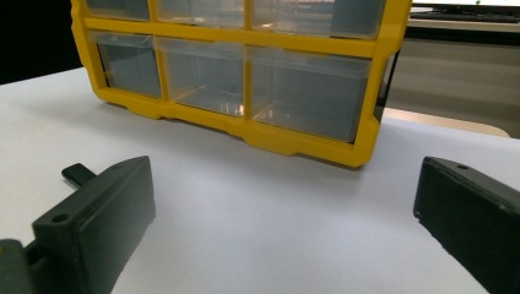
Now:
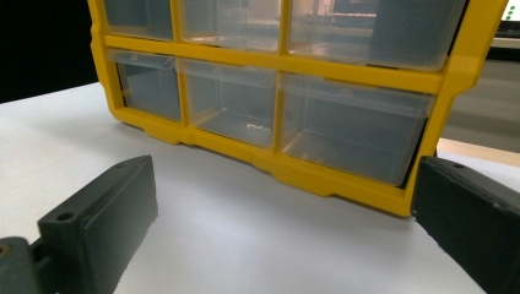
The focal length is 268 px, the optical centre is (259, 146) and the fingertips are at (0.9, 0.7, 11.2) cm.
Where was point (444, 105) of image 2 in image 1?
[378, 67]
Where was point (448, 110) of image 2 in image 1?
[381, 71]
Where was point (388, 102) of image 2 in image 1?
[335, 67]
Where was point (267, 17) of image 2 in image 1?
out of view
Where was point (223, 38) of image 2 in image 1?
[198, 18]
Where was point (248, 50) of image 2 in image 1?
[219, 28]
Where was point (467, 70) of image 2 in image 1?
[393, 36]
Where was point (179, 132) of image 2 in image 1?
[160, 107]
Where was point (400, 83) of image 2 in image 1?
[344, 50]
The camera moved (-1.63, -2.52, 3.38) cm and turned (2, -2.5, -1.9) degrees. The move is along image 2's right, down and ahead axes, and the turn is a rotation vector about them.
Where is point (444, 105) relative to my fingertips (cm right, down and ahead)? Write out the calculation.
Same point in image 1: (378, 67)
Lens distortion: small
With the camera's turn undone = (378, 67) rotated by (-2, 2.5, 1.9) degrees = (394, 80)
Parallax in x = 394 - 444 = -50 px
Pixels from centre = 394 - 259 = 135 px
Depth = (focal length × move right - pixels from centre × move ahead) / parallax = (268 × (-1.63) - 135 × 3.38) / (-50) = (-436.84 - 456.3) / (-50) = -893.14 / (-50) = 17.9 cm
Right of the camera = (x - centre x) × depth / focal length = (444 - 259) × 17.9 / 268 = 12.4 cm
Down from the camera = (y - centre y) × depth / focal length = (105 - 146) × 17.9 / 268 = -2.7 cm
Offset = (right, down, depth) - fingertips = (12.4, -2.7, 17.9) - (0.9, 0.7, 11.2) = (11.5, -3.4, 6.7) cm
Between the fingers? no
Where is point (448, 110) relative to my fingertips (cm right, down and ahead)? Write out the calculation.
Same point in image 1: (381, 71)
Lens distortion: small
With the camera's turn undone = (381, 71) rotated by (-2, 2.5, 1.9) degrees = (397, 84)
Parallax in x = 397 - 448 = -51 px
Pixels from centre = 397 - 259 = 138 px
Depth = (focal length × move right - pixels from centre × move ahead) / parallax = (268 × (-1.63) - 138 × 3.38) / (-51) = (-436.84 - 466.44) / (-51) = -903.28 / (-51) = 17.7 cm
Right of the camera = (x - centre x) × depth / focal length = (448 - 259) × 17.7 / 268 = 12.5 cm
Down from the camera = (y - centre y) × depth / focal length = (110 - 146) × 17.7 / 268 = -2.4 cm
Offset = (right, down, depth) - fingertips = (12.5, -2.4, 17.7) - (0.9, 0.7, 11.2) = (11.6, -3.1, 6.5) cm
Between the fingers? no
